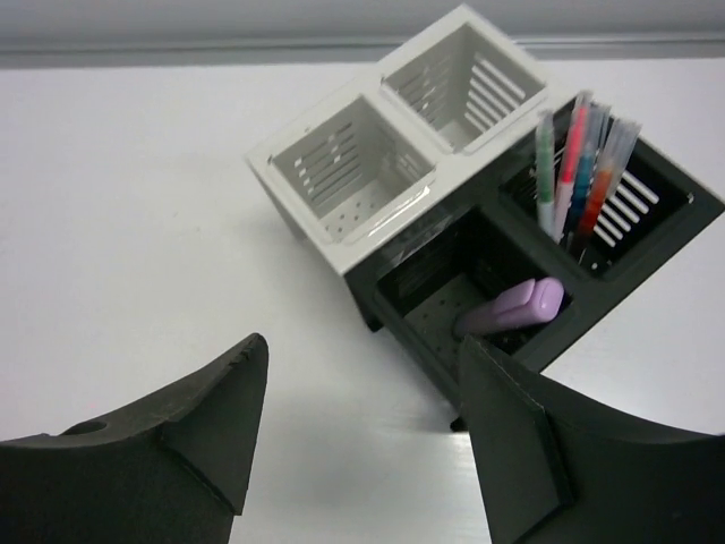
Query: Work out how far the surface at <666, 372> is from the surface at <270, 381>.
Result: 30.8 centimeters
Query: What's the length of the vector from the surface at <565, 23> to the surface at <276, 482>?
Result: 53.2 centimeters
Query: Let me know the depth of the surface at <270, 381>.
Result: 36.4 centimeters
